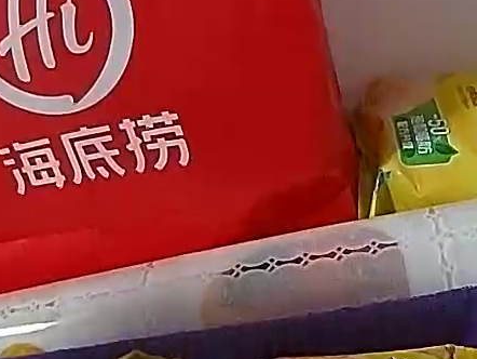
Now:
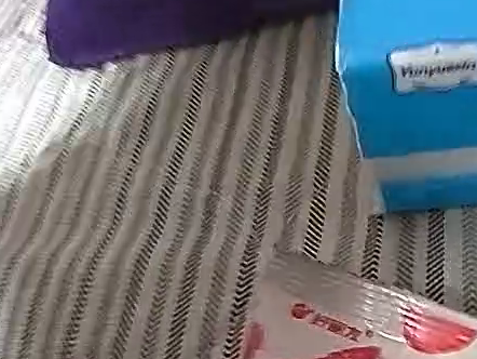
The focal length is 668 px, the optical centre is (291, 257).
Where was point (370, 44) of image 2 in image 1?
out of view
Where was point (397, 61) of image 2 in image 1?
out of view
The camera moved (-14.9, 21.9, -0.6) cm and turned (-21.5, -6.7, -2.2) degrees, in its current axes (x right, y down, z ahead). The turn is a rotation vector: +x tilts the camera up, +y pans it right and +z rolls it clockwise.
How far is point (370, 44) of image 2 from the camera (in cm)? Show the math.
Same point in image 1: out of view, so can't triangulate
Depth ≈ 12.5 cm
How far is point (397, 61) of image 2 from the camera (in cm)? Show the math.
Same point in image 1: out of view, so can't triangulate
Depth ≈ 12.4 cm
